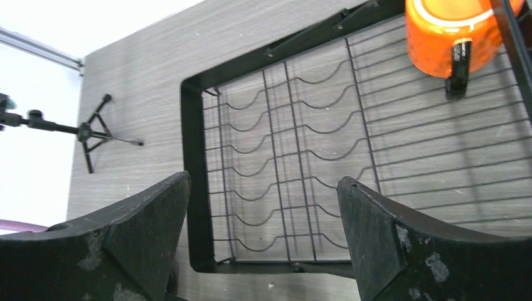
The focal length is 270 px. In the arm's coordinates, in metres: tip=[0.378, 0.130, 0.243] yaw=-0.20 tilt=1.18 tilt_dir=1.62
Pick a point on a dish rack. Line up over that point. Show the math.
Dish rack: pixel (318, 110)
Going straight down, the gripper lands at: (352, 200)
Error right in the image ≈ -0.036 m
Error up in the image ≈ 0.118 m
Image right, in the arm's axes = (cos(yaw), sin(yaw)) = (cos(-0.20), sin(-0.20)) = (0.980, -0.199)
Image up, in the arm's axes = (-sin(yaw), cos(yaw)) = (0.199, 0.980)
Move = error right * image right + error up * image up = -0.036 * (0.980, -0.199) + 0.118 * (0.199, 0.980) = (-0.012, 0.123) m
Target = tip + move = (0.378, 0.130) + (-0.012, 0.123) = (0.366, 0.253) m
Length of the move = sqrt((-0.012)^2 + 0.123^2) = 0.124 m
Lined up already (within 0.02 m)? 0.124 >= 0.02, so no
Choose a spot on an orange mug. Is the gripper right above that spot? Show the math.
Orange mug: pixel (453, 34)
Going straight down, the gripper lands at: (352, 200)
Error right in the image ≈ 0.111 m
Error up in the image ≈ 0.127 m
Image right, in the arm's axes = (cos(yaw), sin(yaw)) = (cos(-0.20), sin(-0.20)) = (0.980, -0.199)
Image up, in the arm's axes = (-sin(yaw), cos(yaw)) = (0.199, 0.980)
Move = error right * image right + error up * image up = 0.111 * (0.980, -0.199) + 0.127 * (0.199, 0.980) = (0.134, 0.102) m
Target = tip + move = (0.378, 0.130) + (0.134, 0.102) = (0.512, 0.232) m
Length of the move = sqrt(0.134^2 + 0.102^2) = 0.168 m
Lined up (within 0.02 m)? 0.168 >= 0.02, so no
